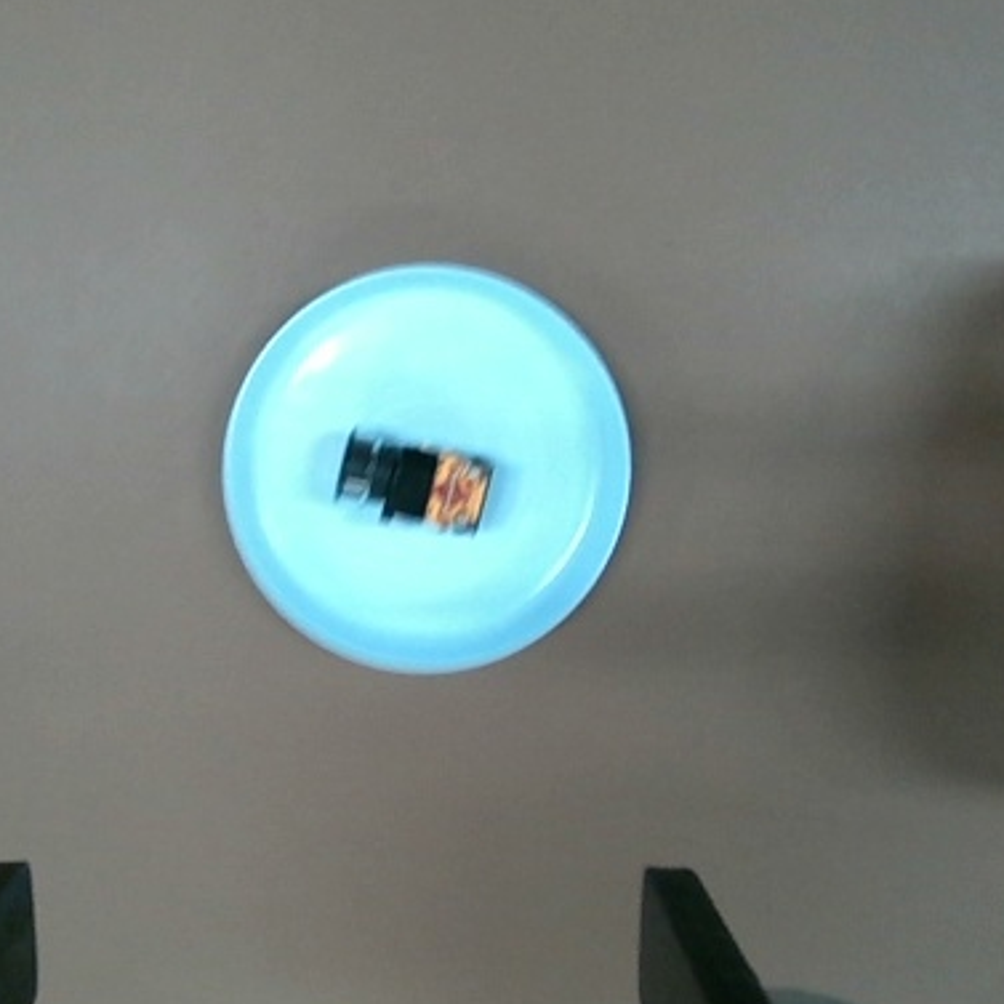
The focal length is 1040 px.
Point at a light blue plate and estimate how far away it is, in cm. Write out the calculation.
Pixel: (427, 355)
Edge pixels: (427, 264), (427, 672)
Apparent size = 672 - 264 = 408 px
Actual size ≈ 18.9 cm
Distance = focal length * actual size / apparent size = 1040 * 18.9 / 408 = 48.2 cm
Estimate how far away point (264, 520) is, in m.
0.487
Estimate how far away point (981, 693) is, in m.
0.501
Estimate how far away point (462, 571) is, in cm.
49.1
